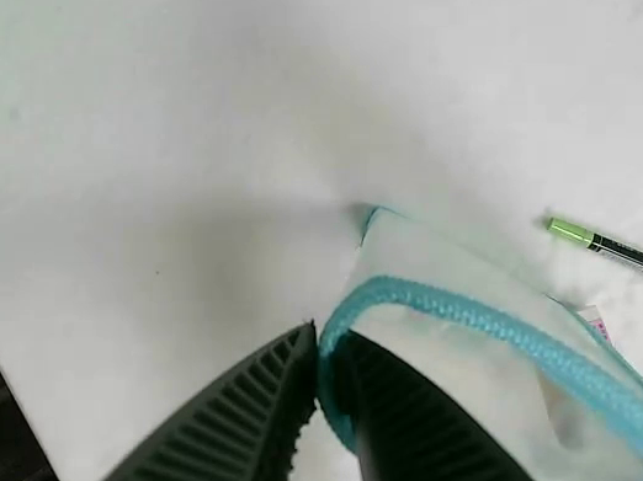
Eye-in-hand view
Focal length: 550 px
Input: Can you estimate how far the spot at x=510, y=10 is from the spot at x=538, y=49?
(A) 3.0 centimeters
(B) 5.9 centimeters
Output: (A) 3.0 centimeters
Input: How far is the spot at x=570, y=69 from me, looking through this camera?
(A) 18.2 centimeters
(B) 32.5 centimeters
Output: (B) 32.5 centimeters
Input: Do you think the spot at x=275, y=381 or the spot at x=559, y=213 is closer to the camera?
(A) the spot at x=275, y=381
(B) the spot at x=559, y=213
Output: (A) the spot at x=275, y=381
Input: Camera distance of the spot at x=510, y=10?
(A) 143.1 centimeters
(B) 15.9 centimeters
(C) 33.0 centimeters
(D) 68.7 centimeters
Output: (C) 33.0 centimeters
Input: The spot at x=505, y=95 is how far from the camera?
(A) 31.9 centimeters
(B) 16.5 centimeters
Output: (A) 31.9 centimeters
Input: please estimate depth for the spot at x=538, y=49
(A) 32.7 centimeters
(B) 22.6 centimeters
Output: (A) 32.7 centimeters
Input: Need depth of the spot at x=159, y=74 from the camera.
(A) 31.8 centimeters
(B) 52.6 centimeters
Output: (A) 31.8 centimeters
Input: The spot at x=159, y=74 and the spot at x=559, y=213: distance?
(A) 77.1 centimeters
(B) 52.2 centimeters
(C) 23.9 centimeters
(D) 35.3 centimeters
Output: (C) 23.9 centimeters
